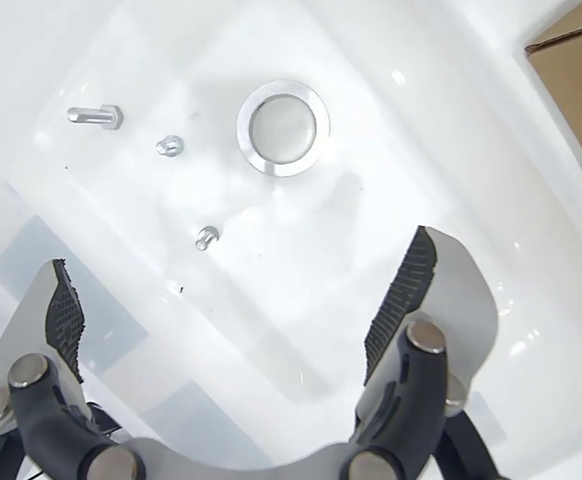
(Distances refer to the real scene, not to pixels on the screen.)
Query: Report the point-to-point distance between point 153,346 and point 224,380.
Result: They're about 5.9 cm apart.
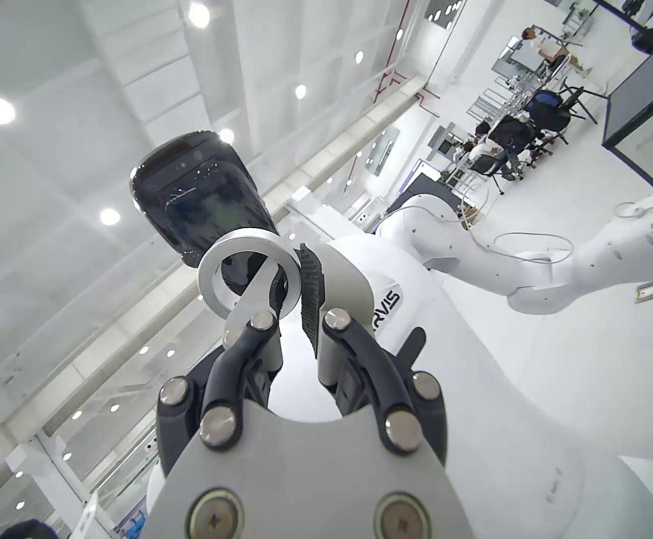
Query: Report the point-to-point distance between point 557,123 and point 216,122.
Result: They're about 436.6 cm apart.
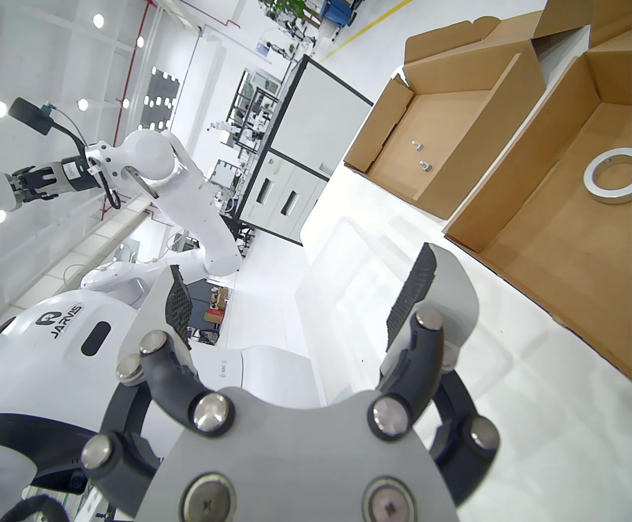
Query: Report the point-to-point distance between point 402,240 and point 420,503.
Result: They're about 40.2 cm apart.
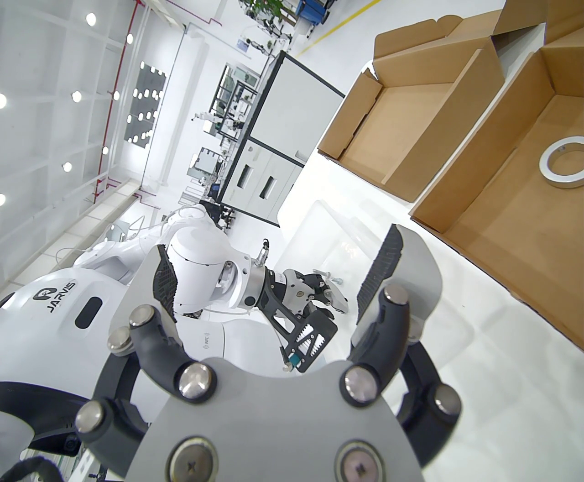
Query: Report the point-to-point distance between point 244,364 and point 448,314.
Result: They're about 37.1 cm apart.
